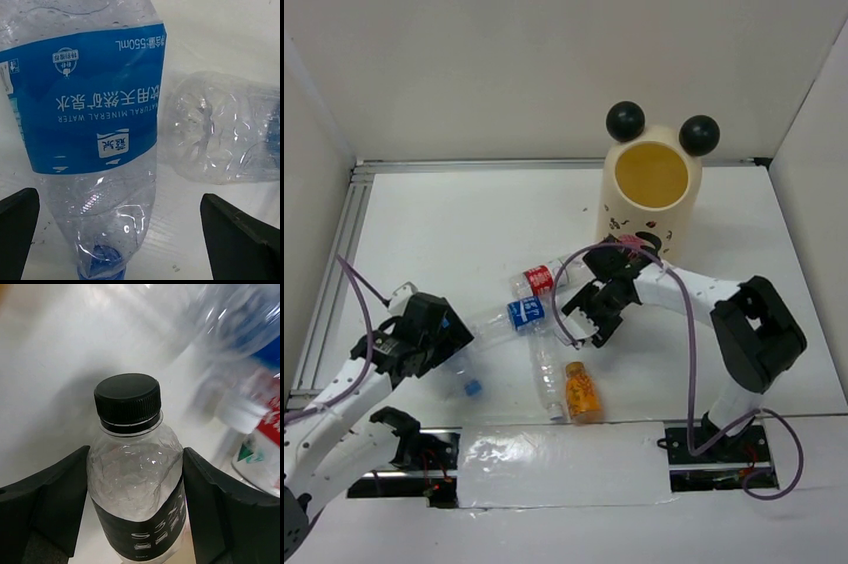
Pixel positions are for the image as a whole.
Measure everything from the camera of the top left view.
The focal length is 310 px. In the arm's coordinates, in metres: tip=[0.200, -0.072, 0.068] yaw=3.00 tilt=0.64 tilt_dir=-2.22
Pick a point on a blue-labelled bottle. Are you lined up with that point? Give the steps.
Blue-labelled bottle: at (80, 122)
Where the gripper would land if lowered vertically: (91, 161)
Error right in the picture ≈ -0.015 m
Error up in the picture ≈ 0.037 m
Picture right, in the arm's axes = (cos(yaw), sin(yaw)) = (cos(3.00), sin(3.00)) = (-0.990, 0.141)
Picture up, in the arm's axes = (-sin(yaw), cos(yaw)) = (-0.141, -0.990)
Move = error right × picture right + error up × picture up = -0.015 × (-0.990, 0.141) + 0.037 × (-0.141, -0.990) = (0.010, -0.039) m
New position = tip + move = (0.200, -0.072) + (0.010, -0.039) = (0.210, -0.111) m
Length of the move = √(0.010² + (-0.039)²) = 0.040 m
Lined up (within 0.02 m)? 0.040 ≥ 0.02, so no
